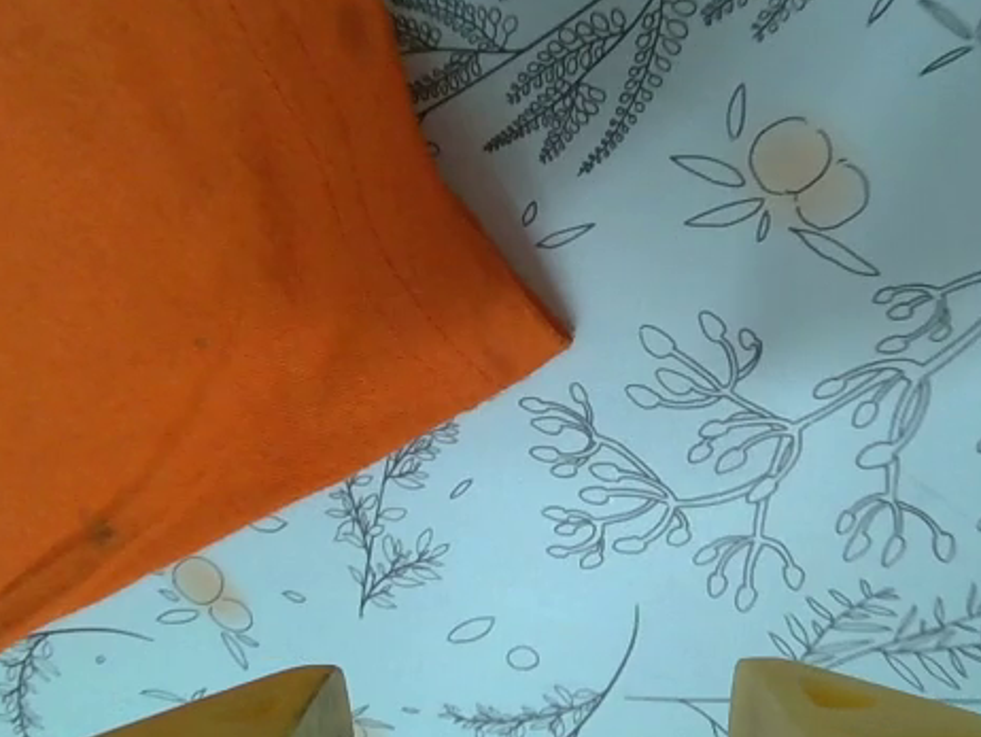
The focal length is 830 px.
> Tell me how far the end effector's fingertips are from the orange cloth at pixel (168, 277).
9.5 cm.
